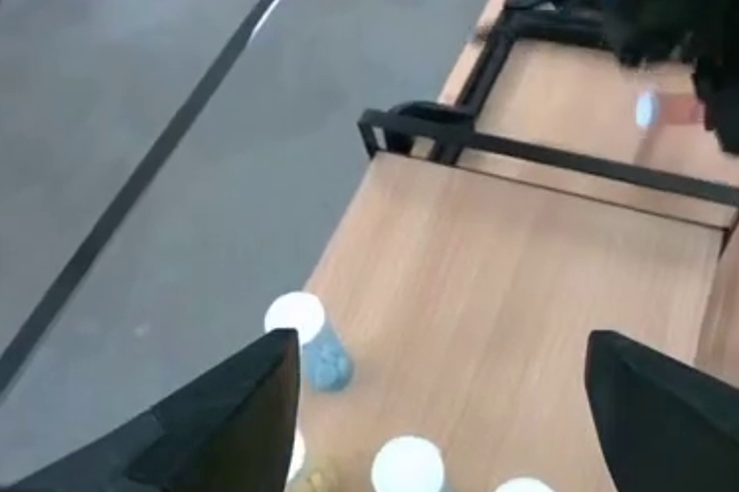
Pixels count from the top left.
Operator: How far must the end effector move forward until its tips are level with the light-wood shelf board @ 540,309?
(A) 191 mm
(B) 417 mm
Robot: A
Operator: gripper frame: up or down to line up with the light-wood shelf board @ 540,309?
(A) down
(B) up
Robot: A
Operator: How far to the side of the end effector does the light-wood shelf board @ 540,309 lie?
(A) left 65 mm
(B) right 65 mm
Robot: B
